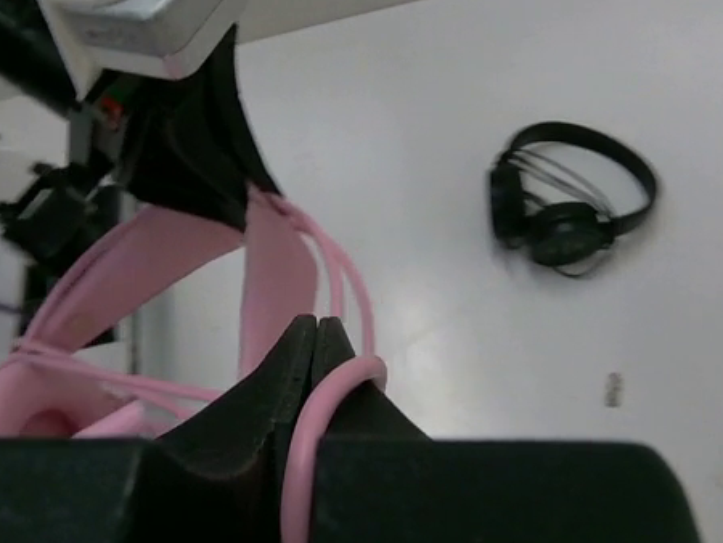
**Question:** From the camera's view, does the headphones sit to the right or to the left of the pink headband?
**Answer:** Right.

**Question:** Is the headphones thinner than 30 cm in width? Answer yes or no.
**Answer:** Yes.

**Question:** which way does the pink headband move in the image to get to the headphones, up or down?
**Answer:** Up.

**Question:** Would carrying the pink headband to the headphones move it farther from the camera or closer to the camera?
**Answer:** Farther.

